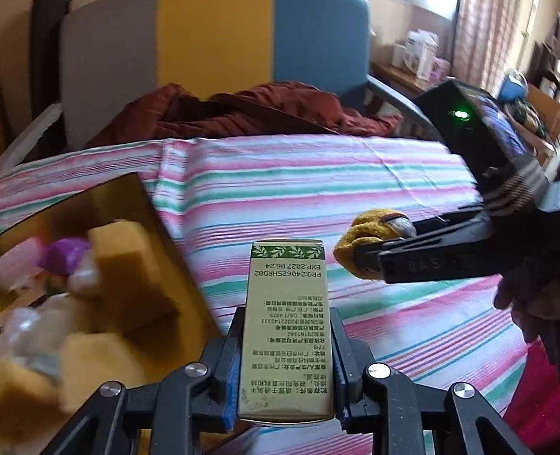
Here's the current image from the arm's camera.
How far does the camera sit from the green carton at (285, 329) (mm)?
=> roughly 93 millimetres
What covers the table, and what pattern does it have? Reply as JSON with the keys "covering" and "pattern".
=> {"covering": "cloth", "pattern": "stripes"}
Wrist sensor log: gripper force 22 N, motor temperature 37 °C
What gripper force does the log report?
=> 22 N
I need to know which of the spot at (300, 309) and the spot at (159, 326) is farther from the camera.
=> the spot at (159, 326)
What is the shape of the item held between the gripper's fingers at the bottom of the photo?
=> It is a tall rectangular box.
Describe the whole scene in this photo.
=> A black gripper holds an upright printed box above a table with a striped cloth, next to an open bin of assorted items. On the right, a hand holds another black gripper device with a small tan item at its tip. Behind the table are a dark red cloth and a seat or sofa back, with some cluttered shelves or surfaces near a curtain.
